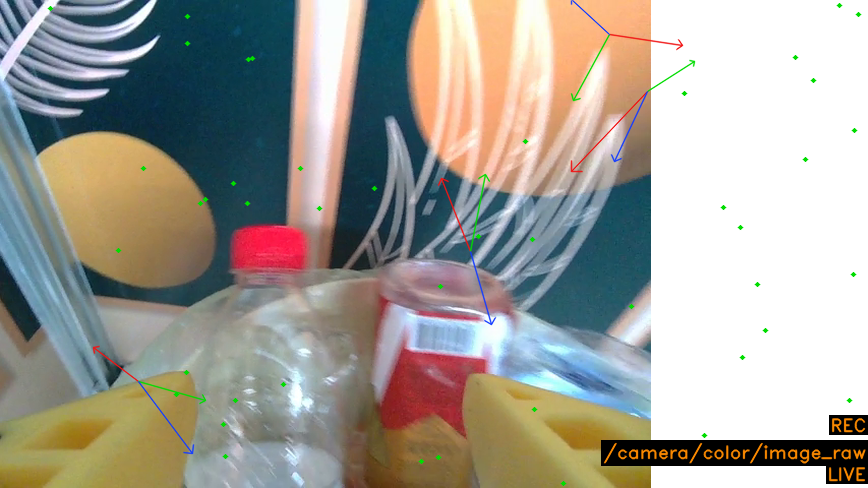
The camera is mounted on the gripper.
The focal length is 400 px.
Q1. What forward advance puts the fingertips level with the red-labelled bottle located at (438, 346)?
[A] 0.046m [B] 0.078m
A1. B

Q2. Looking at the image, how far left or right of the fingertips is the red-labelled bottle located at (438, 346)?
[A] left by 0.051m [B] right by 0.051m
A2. B

